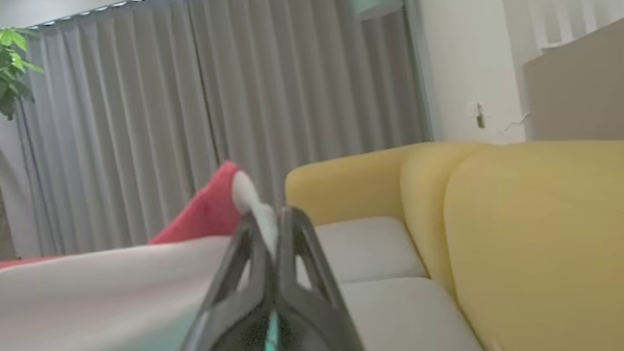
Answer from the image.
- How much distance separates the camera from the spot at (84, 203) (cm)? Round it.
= 381
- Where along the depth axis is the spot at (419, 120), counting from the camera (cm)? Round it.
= 363
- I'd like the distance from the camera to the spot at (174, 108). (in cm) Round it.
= 372
